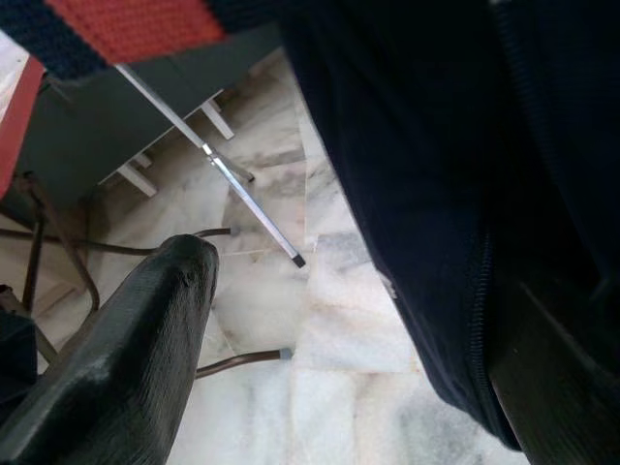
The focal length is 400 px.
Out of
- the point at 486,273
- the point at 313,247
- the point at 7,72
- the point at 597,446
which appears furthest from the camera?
the point at 313,247

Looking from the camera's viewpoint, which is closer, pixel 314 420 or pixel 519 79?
pixel 519 79

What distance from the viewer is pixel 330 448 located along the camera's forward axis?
0.731m

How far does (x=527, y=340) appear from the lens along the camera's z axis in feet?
0.232

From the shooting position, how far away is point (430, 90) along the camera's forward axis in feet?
0.269

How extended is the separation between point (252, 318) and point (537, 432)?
3.074ft

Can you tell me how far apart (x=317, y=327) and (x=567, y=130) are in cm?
84.5

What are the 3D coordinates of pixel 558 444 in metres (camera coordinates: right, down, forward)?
(0.041, 0.036, 0.065)

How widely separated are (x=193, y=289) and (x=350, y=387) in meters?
0.765

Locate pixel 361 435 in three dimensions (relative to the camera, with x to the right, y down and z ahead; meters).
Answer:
(0.089, 0.383, 0.720)

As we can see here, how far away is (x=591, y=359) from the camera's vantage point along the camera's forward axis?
58 mm

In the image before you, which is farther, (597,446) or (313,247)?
(313,247)

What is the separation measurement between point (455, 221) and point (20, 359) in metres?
0.452

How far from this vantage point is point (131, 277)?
72 millimetres

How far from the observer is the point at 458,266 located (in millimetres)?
83

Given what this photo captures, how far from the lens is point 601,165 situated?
6.9 centimetres

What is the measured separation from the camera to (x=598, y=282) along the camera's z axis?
2.91 inches

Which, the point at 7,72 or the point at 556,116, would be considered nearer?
the point at 556,116

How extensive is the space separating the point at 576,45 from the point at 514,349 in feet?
0.177

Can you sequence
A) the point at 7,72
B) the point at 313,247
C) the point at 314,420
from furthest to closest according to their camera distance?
the point at 313,247 > the point at 314,420 > the point at 7,72

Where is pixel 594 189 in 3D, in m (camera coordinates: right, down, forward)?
(0.052, -0.008, 0.072)

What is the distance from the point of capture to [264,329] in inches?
36.73

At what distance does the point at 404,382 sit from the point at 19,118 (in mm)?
709
